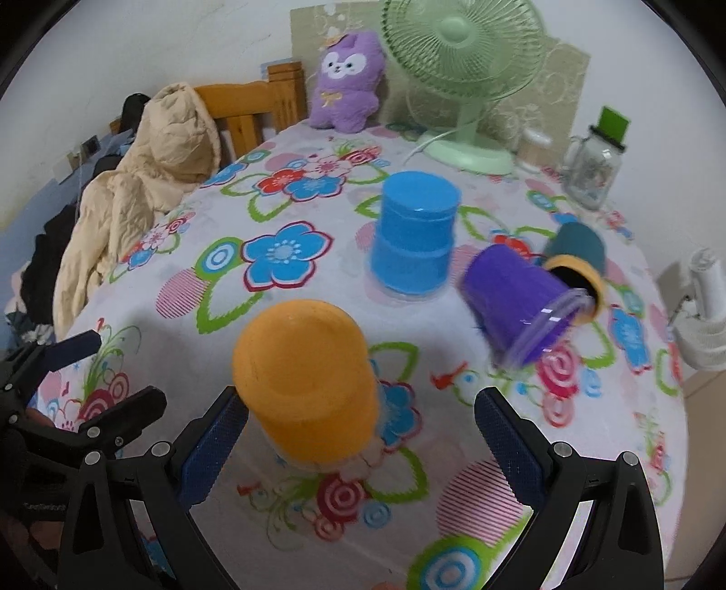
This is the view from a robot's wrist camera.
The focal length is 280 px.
What's the z-distance of the toppled purple cup at (521, 299) from the camera?
[A] 29.1 cm
[B] 14.6 cm
[B]

How far is the spot at (469, 491) from the orange cup at (308, 386)?
[A] 12.4 cm
[B] 27.3 cm
[C] 2.6 cm
[D] 5.7 cm
[A]

Along the viewing direction, how far away is the spot at (469, 491)?
[A] 13.4 cm
[B] 7.1 cm
[A]

Estimate how far the toppled purple cup at (521, 299) lies from the spot at (522, 376) in the physical scene.
[A] 2.3 cm
[B] 6.8 cm
[C] 3.9 cm
[B]

Straight-line distance, the spot at (422, 213) to the spot at (222, 420)?
[A] 15.0 cm
[B] 78.8 cm
[C] 45.4 cm
[D] 26.1 cm
[A]

